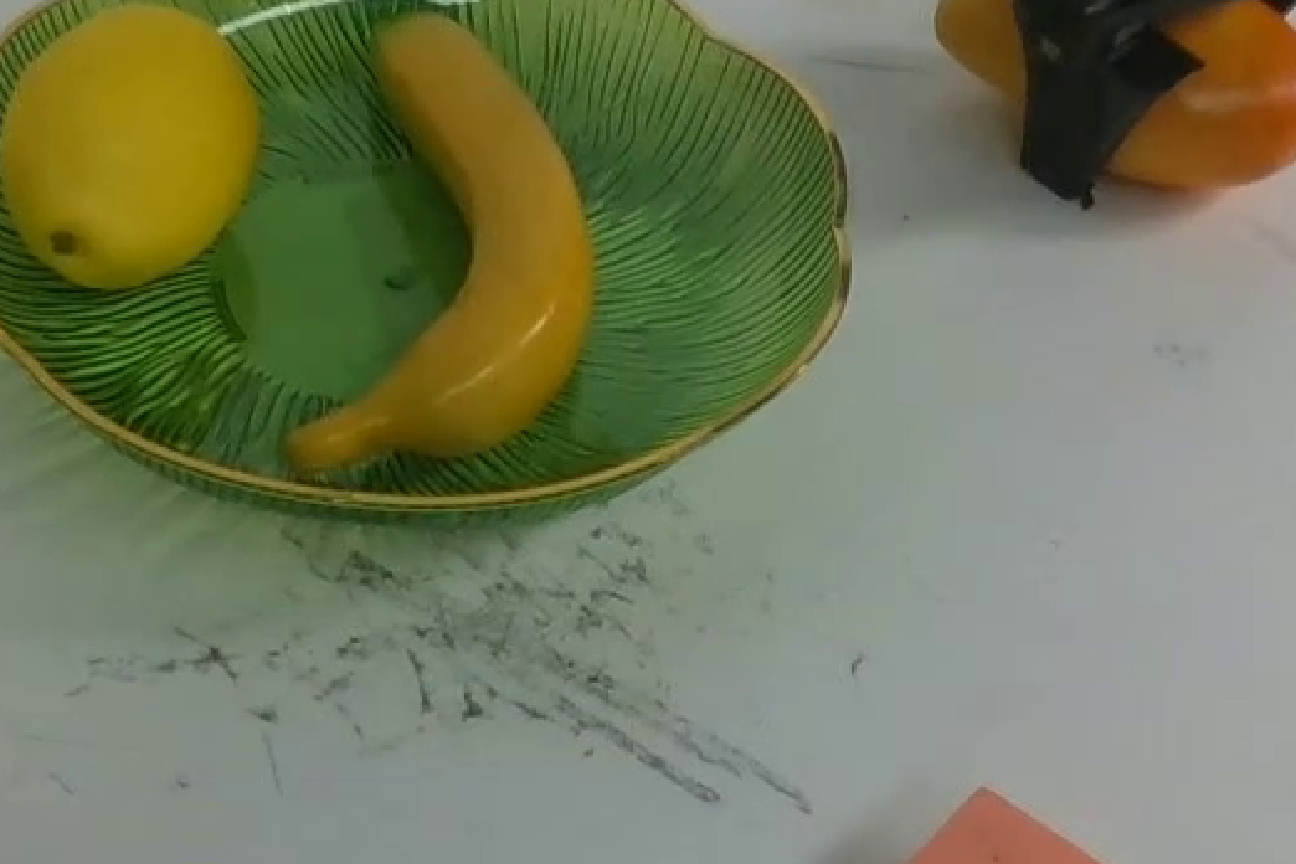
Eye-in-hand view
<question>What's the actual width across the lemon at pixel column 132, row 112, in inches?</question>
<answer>3.0 inches</answer>
